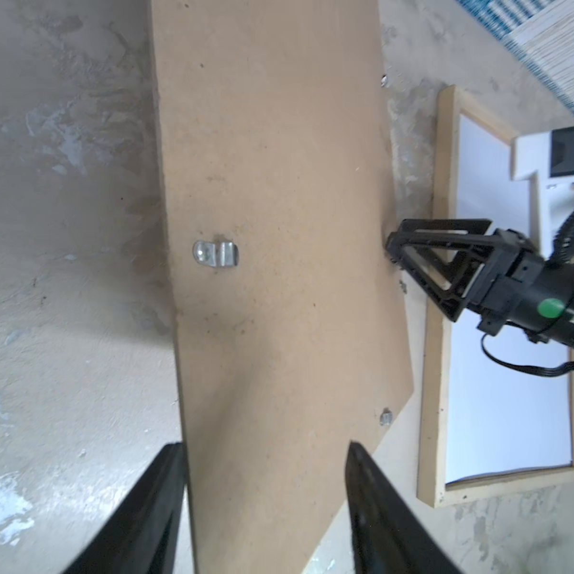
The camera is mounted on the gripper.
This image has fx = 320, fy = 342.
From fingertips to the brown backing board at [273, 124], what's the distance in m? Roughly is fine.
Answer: 0.13 m.
